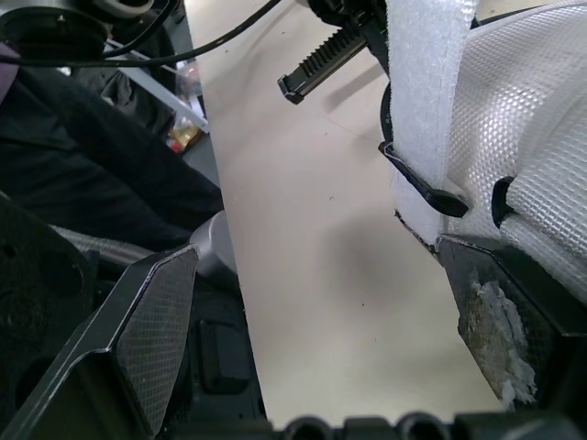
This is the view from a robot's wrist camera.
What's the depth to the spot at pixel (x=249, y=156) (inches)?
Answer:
9.1 inches
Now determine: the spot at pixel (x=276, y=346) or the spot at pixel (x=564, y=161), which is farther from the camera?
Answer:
The spot at pixel (x=276, y=346)
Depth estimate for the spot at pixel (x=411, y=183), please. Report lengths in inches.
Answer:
4.1 inches
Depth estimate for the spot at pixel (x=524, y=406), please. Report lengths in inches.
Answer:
2.5 inches
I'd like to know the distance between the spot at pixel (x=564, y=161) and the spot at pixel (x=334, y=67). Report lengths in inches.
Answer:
4.8 inches
